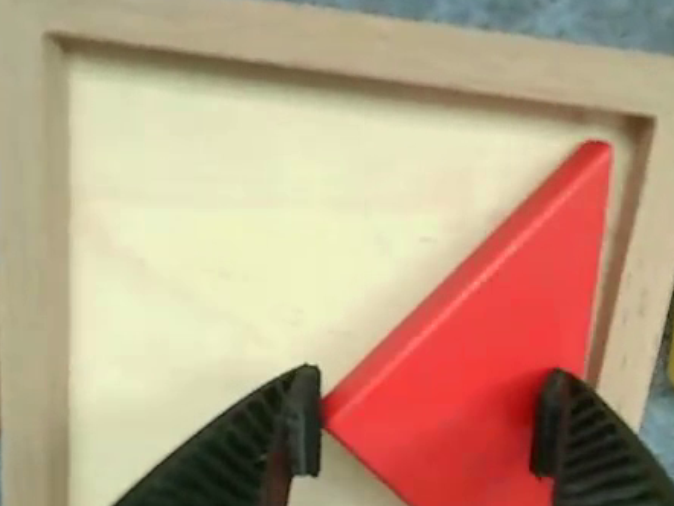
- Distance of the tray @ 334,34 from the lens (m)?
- 0.113 m
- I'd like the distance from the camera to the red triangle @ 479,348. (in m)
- 0.119 m
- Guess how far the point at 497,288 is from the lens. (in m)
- 0.116 m
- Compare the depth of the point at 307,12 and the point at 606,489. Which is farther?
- the point at 307,12
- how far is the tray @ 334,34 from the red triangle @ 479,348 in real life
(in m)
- 0.059 m
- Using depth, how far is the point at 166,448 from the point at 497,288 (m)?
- 0.074 m
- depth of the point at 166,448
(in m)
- 0.141 m
